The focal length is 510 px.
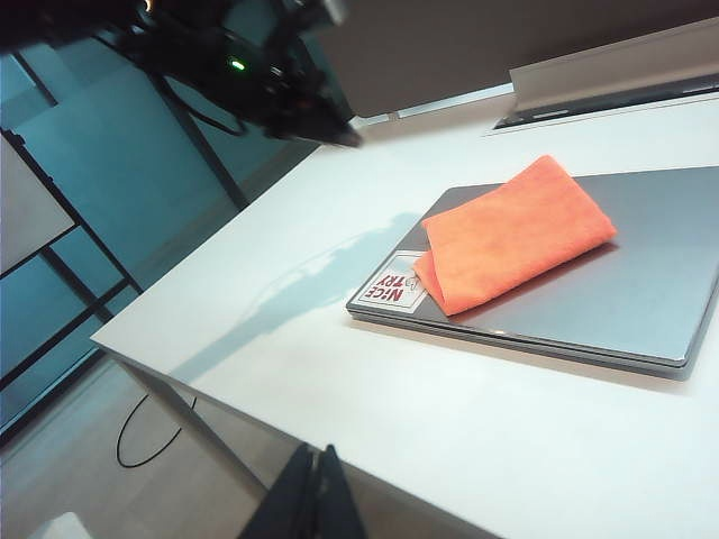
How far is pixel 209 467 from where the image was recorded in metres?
1.633

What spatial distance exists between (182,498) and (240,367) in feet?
4.019

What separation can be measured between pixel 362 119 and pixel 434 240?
0.777 metres

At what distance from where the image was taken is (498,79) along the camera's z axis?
888mm

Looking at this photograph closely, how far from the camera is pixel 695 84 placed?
0.626m

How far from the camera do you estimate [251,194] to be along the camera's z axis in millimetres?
3508

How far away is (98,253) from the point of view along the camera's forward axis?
9.389 ft

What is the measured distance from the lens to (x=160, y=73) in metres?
0.406

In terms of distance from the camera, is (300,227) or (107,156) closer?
(300,227)

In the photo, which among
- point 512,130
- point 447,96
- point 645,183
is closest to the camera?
point 645,183

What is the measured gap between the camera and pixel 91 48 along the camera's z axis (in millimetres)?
2802

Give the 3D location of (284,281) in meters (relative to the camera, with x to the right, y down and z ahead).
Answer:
(-0.115, 0.019, 0.722)

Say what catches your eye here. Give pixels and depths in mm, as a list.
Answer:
- closed silver laptop (629, 258): 409 mm
- orange rag (517, 230): 487 mm

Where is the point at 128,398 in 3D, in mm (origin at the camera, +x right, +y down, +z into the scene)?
(-1051, 578, 2273)

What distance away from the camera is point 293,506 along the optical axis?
0.267ft

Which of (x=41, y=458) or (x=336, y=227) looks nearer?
(x=336, y=227)

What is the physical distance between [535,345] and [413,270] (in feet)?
0.570

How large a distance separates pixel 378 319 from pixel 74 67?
293.7 cm
